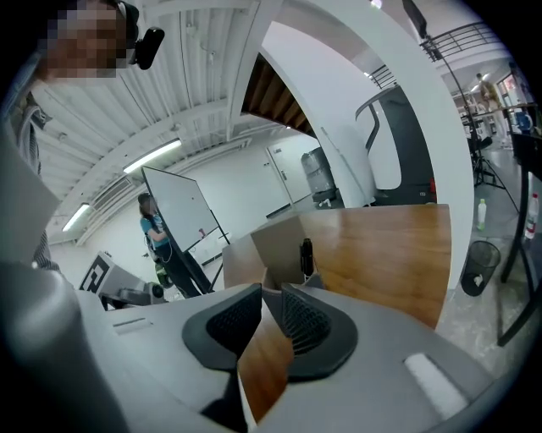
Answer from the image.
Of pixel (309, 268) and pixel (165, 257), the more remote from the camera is pixel (165, 257).
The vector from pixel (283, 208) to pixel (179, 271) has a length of 2.938 m.
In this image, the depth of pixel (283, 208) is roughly 3.652 m.
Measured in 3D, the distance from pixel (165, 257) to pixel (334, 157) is 2.026 m.
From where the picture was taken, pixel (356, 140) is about 1.076 m away.
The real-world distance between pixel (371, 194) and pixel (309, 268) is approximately 1.371 m.
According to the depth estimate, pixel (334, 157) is 1.026 m from the camera.
